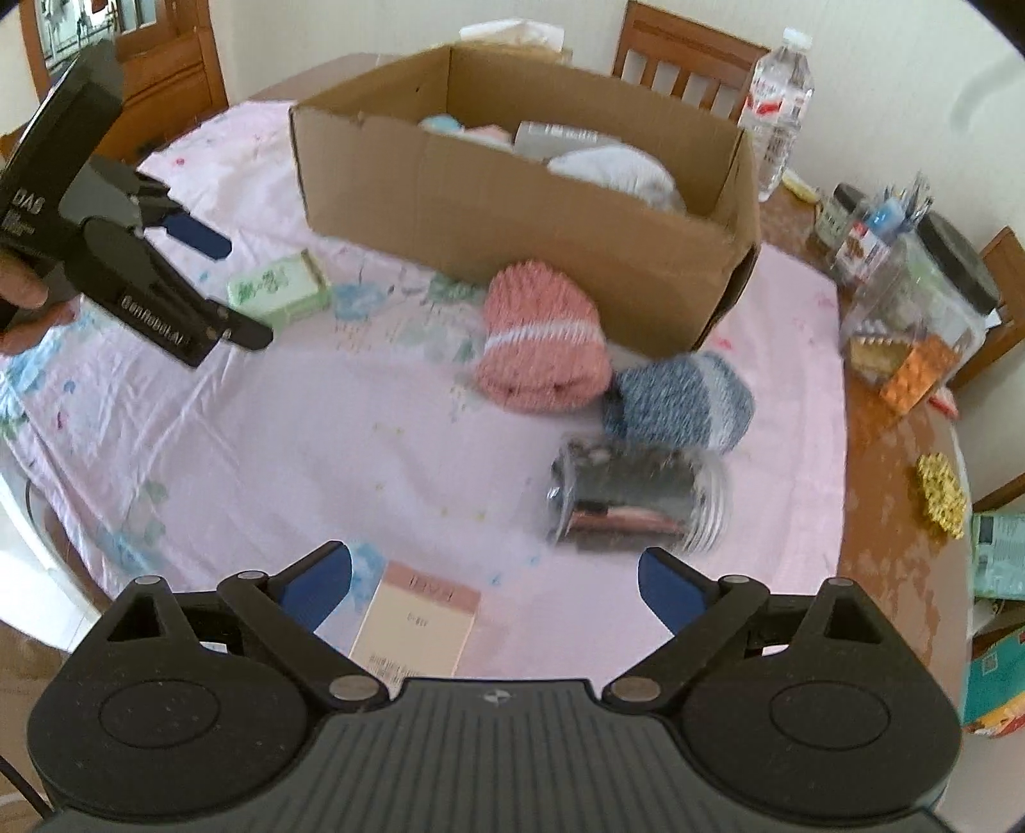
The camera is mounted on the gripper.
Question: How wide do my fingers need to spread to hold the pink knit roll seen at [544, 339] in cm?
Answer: 6.6 centimetres

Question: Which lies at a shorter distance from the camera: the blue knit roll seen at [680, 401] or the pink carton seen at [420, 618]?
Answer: the pink carton

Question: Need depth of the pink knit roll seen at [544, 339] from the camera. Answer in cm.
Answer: 23.8 centimetres

